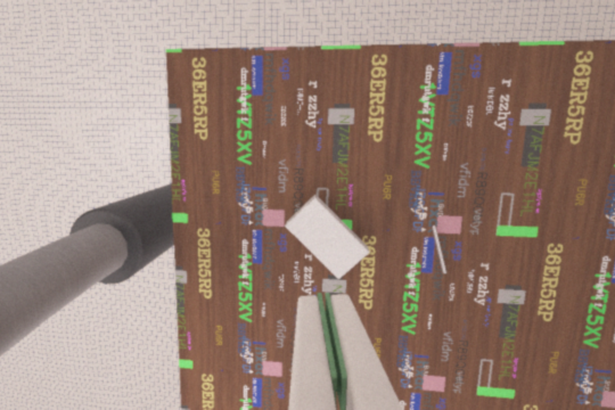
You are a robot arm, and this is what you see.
Please tell me the depth of the box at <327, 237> as seen from the camera.
(A) 79.8 cm
(B) 39.4 cm
(C) 161.9 cm
(D) 19.4 cm

(B)

Moving forward 16 cm along where it's aimed, does the hand stay short of the surface at <359, 142>?
(A) Yes
(B) No

(A)

Is the gripper more to the left than the box is?
(A) Yes
(B) No

(A)

What's the along-axis gap between the gripper tips and the surface at <576, 320>?
(A) 23.4 cm
(B) 39.6 cm
(C) 8.2 cm
(D) 13.8 cm

(A)

Robot, how far forward along the gripper's axis is the driver bit from your fingertips?
(A) 45.9 cm
(B) 26.4 cm

(B)

Align with the driver bit: left or right?
(A) right
(B) left

(A)

